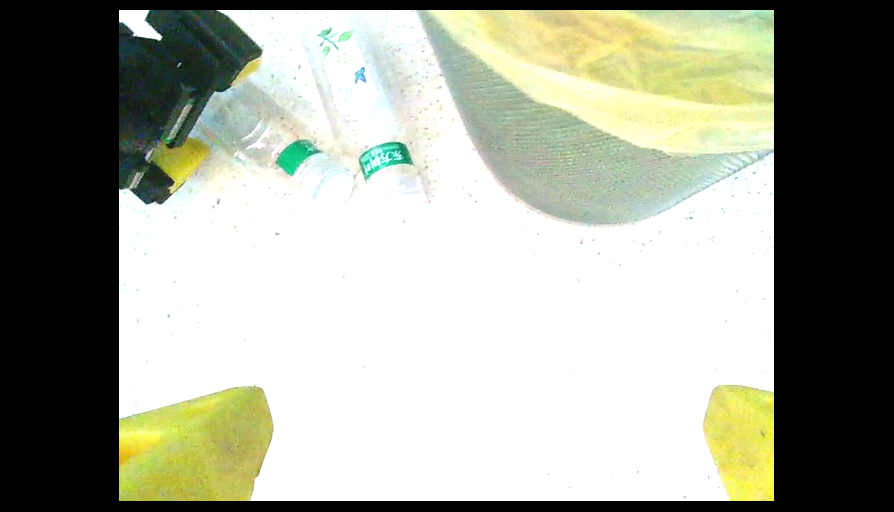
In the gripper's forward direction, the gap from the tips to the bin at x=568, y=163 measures 135 mm.
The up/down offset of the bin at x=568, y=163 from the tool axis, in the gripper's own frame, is 15 mm up.
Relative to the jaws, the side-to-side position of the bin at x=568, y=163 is 40 mm right.
